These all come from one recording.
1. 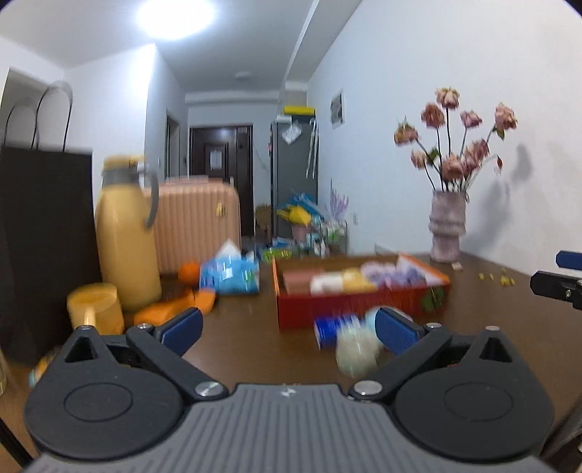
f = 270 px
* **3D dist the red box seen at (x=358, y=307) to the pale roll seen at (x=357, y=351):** 13 centimeters
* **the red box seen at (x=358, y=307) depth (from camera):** 43 centimeters
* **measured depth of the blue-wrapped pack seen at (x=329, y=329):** 40 centimeters
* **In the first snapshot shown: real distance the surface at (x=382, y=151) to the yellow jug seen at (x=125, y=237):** 161 centimeters
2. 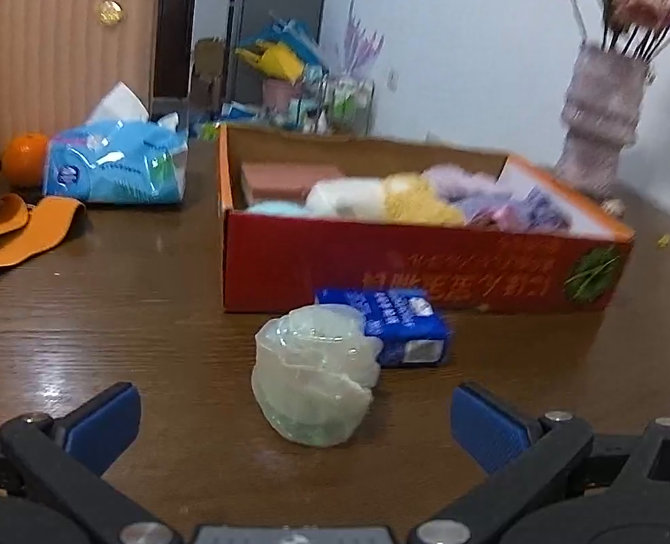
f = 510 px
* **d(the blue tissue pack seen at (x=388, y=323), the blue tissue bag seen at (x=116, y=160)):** 29 centimeters
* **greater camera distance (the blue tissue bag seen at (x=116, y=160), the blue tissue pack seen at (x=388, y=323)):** The blue tissue bag
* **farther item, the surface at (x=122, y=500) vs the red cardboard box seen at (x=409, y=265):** The red cardboard box seen at (x=409, y=265)
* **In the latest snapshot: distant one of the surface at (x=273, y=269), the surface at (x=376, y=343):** The surface at (x=273, y=269)
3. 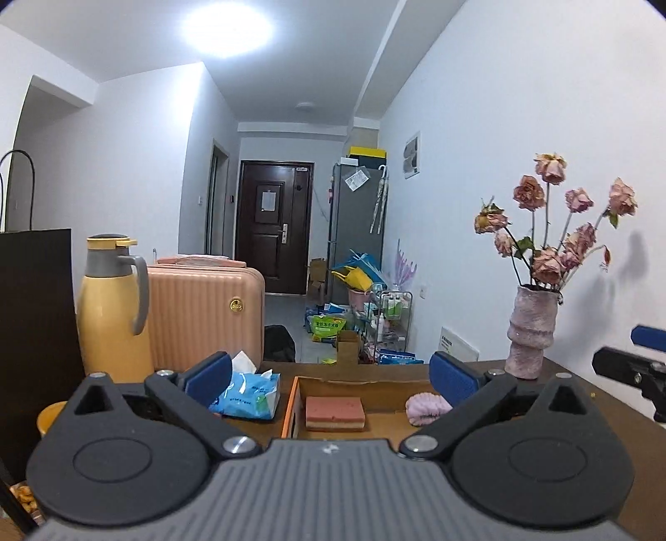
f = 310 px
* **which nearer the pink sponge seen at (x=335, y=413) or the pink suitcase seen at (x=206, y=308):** The pink sponge
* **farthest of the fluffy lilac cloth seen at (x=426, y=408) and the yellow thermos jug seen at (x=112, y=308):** The fluffy lilac cloth
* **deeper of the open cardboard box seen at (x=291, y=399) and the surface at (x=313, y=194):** The surface at (x=313, y=194)
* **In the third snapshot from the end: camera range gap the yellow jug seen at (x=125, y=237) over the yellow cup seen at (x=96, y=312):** 15 centimeters
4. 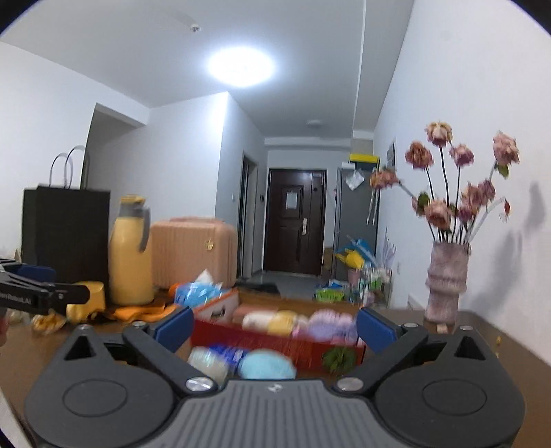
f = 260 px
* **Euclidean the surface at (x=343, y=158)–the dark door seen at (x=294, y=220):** 158 centimeters
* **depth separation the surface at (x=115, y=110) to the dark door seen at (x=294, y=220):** 249 centimeters
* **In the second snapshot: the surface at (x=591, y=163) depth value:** 73 centimeters
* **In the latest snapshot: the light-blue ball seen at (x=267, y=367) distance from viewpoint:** 36 centimeters
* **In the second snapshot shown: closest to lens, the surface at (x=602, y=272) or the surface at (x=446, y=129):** The surface at (x=602, y=272)
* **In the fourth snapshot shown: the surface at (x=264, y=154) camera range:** 480 centimeters
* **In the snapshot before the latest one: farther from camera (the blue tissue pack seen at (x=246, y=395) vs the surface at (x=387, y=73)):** The surface at (x=387, y=73)
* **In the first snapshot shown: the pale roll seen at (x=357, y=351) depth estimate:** 31 centimeters
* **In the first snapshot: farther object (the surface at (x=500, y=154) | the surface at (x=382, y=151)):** The surface at (x=382, y=151)
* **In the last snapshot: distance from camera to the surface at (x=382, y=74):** 194 centimeters
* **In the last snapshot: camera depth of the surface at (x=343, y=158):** 470 centimeters
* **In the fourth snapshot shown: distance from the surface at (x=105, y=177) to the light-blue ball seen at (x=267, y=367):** 431 centimeters
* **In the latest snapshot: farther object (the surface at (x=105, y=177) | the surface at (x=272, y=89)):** The surface at (x=105, y=177)
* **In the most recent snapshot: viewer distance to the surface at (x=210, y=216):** 305 centimeters
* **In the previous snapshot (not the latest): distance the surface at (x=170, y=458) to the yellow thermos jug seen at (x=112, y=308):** 47 centimeters
